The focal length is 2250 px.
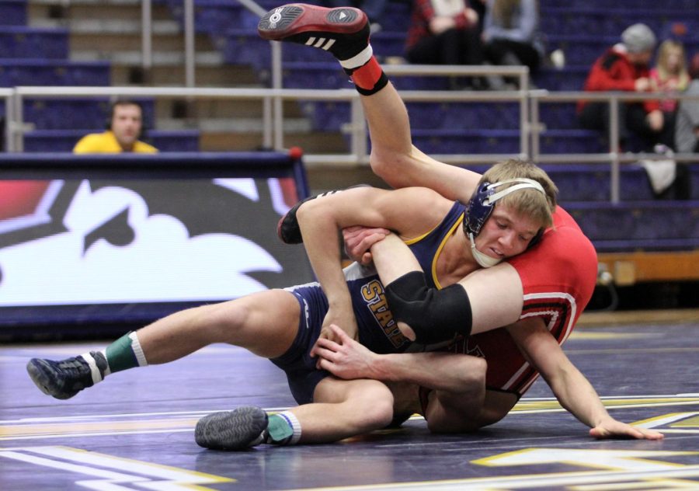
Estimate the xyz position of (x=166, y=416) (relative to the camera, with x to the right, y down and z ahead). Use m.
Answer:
(-0.56, 0.52, 6.87)

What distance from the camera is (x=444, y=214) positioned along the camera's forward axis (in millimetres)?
6204

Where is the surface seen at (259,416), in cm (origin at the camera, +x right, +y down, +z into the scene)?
(-22, 41, 542)

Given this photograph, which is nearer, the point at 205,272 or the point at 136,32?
the point at 205,272

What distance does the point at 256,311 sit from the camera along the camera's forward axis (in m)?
6.00

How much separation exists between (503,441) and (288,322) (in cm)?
75

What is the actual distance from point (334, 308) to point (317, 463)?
3.51 ft

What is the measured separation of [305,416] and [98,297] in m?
6.32

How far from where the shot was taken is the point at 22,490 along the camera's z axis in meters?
4.56

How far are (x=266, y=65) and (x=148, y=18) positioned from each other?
1069mm

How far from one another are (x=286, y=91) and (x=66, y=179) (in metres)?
2.14

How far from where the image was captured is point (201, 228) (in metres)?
12.3

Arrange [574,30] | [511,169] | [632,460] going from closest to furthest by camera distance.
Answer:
[632,460], [511,169], [574,30]

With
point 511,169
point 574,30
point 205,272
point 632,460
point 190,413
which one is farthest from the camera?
point 574,30

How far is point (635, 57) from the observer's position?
16540 mm

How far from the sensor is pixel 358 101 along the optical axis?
14426 millimetres

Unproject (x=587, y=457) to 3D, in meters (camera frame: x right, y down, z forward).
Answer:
(0.53, 0.48, 5.05)

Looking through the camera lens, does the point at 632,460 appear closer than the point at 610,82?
Yes

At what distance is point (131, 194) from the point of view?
1223cm

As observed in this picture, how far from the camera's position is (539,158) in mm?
15186

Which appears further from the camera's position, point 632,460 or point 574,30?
point 574,30

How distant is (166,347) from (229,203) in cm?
659

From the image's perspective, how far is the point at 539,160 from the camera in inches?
603
